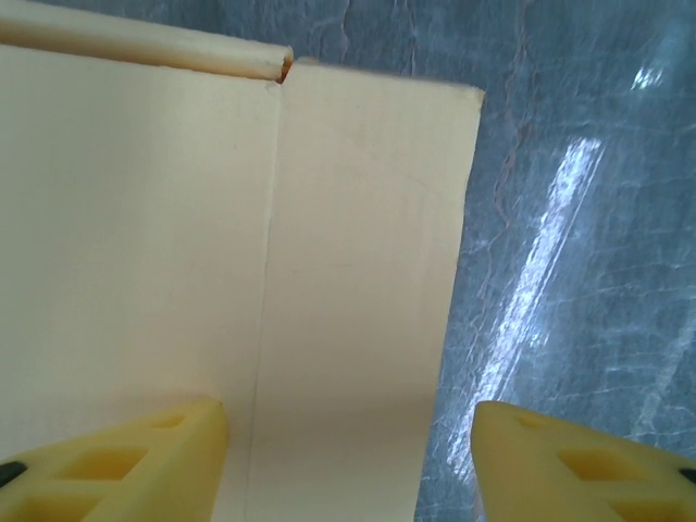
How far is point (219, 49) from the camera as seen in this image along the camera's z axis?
8.0cm

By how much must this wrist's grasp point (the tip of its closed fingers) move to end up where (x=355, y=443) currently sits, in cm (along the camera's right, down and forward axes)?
(0.2, 0.5, 0.1)

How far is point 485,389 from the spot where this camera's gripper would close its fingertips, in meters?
0.07

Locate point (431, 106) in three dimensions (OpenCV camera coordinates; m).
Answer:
(0.017, -0.031, 0.084)

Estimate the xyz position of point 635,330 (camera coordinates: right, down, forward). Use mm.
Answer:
(98, 23, 142)

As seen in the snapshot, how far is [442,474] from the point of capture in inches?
5.76

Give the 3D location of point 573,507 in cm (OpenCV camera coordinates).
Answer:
(3.0, 3.2, 5.5)

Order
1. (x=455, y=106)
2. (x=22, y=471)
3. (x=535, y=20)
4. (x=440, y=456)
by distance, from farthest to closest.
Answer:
(x=440, y=456) > (x=535, y=20) > (x=455, y=106) > (x=22, y=471)

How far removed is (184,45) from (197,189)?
2.7 cm

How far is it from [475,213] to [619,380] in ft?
0.25

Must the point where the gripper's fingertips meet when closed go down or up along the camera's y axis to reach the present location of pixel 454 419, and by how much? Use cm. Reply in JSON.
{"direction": "down", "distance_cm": 1.8}

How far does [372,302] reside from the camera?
0.09 metres

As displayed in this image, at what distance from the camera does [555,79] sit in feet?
0.42

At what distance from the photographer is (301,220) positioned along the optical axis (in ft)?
0.28

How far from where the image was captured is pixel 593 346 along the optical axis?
14.2 centimetres

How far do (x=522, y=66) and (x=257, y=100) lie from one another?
0.286 feet

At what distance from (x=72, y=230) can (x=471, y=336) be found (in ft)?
0.37

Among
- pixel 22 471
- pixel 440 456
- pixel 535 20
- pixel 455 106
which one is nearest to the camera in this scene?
pixel 22 471

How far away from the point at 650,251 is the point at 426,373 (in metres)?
0.10

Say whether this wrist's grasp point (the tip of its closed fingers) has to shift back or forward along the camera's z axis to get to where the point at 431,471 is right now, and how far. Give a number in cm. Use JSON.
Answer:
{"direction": "forward", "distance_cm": 5.2}

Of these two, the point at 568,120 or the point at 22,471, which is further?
the point at 568,120

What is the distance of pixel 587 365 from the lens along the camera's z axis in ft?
0.47

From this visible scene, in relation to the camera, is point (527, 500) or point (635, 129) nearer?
point (527, 500)

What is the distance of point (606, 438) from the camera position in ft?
0.23

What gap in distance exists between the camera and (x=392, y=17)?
0.12 m

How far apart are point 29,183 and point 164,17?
0.216 feet
